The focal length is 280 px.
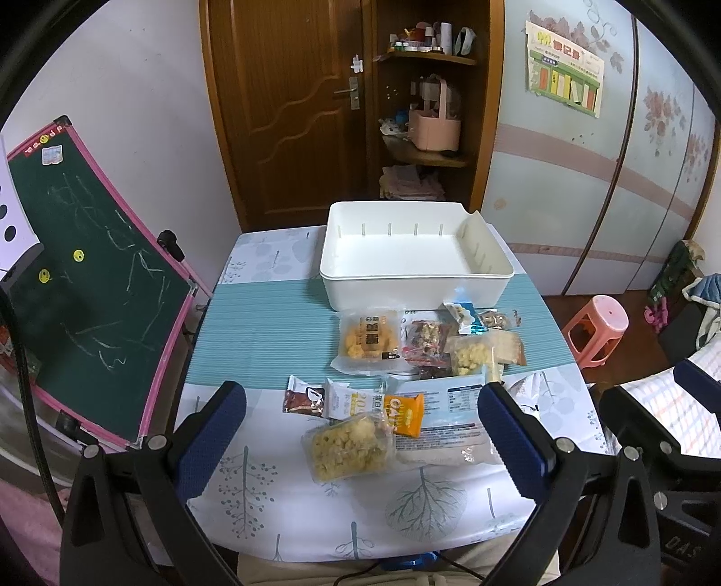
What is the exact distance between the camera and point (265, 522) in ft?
0.79

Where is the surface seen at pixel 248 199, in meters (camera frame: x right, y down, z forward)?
(-0.697, -0.672, 1.581)

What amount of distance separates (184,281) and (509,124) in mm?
1174

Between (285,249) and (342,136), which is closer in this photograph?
(285,249)

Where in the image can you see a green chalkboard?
[86,278]

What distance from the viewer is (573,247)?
1092 millimetres

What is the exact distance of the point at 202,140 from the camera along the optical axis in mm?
1089

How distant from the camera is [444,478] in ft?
0.91

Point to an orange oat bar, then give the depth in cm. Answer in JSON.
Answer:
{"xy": [407, 415], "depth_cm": 28.2}

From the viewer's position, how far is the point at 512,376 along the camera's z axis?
14.36 inches

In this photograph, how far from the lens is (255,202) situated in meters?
1.60

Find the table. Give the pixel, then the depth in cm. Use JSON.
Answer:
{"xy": [252, 329], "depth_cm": 44.5}

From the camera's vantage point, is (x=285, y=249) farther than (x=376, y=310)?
Yes

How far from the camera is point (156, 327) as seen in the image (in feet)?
1.81

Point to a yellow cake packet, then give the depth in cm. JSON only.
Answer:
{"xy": [370, 344], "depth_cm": 36.5}

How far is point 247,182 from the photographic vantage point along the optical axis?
149.3 centimetres

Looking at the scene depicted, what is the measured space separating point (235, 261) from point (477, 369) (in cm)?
52.9

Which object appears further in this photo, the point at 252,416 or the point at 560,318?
the point at 560,318

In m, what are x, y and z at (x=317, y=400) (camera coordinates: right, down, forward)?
(-0.053, 0.123, 0.342)

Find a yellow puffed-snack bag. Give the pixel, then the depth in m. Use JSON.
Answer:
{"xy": [346, 446], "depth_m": 0.271}

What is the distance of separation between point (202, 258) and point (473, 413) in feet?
4.57

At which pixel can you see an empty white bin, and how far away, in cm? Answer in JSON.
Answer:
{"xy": [415, 262], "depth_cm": 54.9}

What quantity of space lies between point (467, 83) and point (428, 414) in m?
1.07
